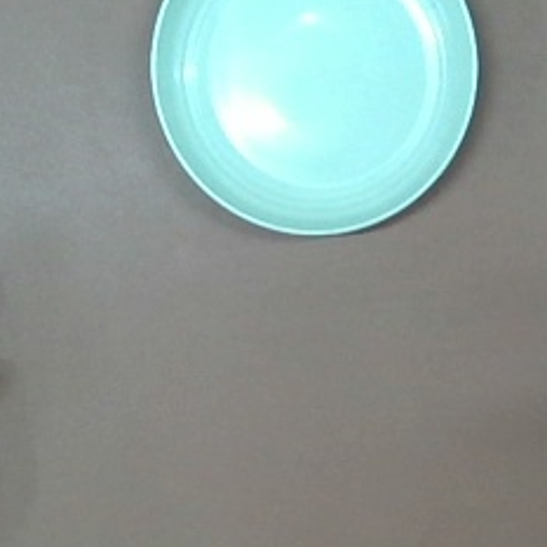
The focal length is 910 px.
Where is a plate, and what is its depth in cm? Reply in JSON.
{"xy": [311, 36], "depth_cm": 56.5}
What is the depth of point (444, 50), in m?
0.56
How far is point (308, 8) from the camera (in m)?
0.56
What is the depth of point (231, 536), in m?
0.63
